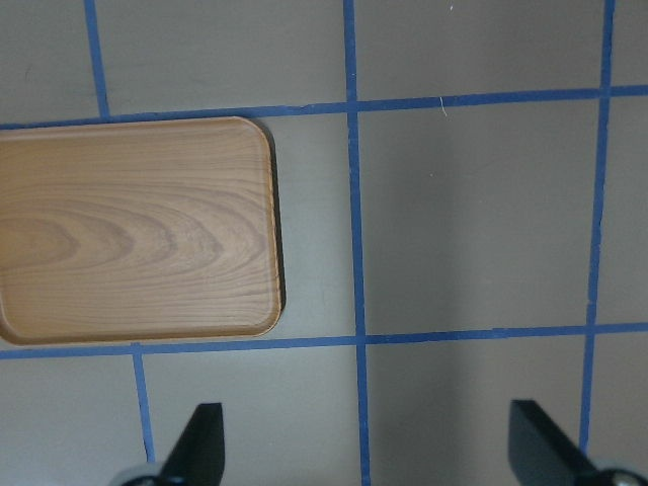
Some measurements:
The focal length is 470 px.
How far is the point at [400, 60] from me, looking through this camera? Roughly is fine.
44 cm.
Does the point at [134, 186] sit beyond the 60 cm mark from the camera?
Nope.
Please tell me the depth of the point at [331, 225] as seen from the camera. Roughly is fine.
47 cm.
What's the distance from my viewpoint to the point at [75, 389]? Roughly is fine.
51 cm.
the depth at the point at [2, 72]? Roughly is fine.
45 cm.
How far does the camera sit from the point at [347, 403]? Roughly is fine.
51 cm.
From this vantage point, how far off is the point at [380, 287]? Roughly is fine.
48 cm.
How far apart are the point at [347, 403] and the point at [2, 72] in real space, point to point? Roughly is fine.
48 cm.
